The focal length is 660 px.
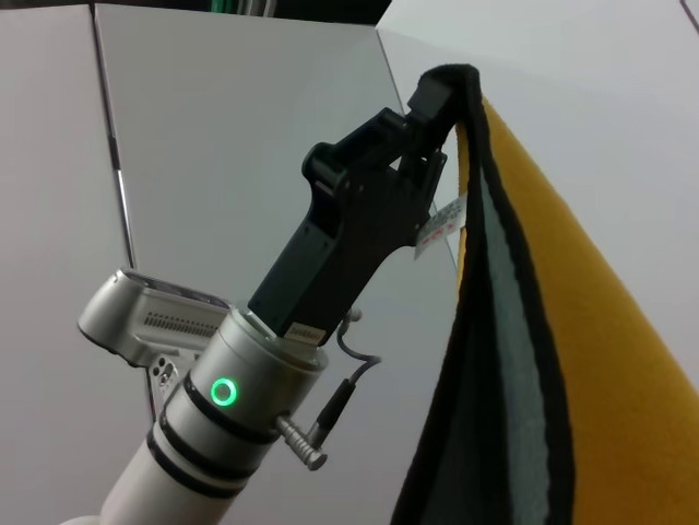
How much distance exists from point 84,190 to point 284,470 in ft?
1.244

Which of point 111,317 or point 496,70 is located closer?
point 111,317

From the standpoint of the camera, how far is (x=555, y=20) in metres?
0.714

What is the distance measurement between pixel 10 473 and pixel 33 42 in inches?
19.45

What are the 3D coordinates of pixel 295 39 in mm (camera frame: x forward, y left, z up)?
(926, 86, 313)

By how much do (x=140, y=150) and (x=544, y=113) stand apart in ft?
1.532

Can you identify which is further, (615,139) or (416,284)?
(416,284)

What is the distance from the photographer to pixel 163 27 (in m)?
0.856

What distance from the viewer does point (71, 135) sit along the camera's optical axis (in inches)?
30.14

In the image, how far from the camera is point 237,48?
0.885 meters

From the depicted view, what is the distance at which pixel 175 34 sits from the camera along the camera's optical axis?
859 millimetres

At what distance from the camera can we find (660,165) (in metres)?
0.621

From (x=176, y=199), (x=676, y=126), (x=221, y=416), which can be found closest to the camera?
(x=221, y=416)

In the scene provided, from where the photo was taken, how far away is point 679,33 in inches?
23.39

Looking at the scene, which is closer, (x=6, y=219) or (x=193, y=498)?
(x=193, y=498)

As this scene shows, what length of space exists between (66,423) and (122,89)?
0.402 meters

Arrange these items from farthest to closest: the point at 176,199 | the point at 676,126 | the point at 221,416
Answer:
the point at 176,199 > the point at 676,126 > the point at 221,416

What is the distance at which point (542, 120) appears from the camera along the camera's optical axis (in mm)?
742

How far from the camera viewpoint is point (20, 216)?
71.2cm

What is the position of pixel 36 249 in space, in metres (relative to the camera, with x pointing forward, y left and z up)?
(0.702, 0.337, 0.015)

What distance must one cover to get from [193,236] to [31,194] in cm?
17.6

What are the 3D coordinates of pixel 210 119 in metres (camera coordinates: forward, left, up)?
(0.833, 0.184, 0.182)
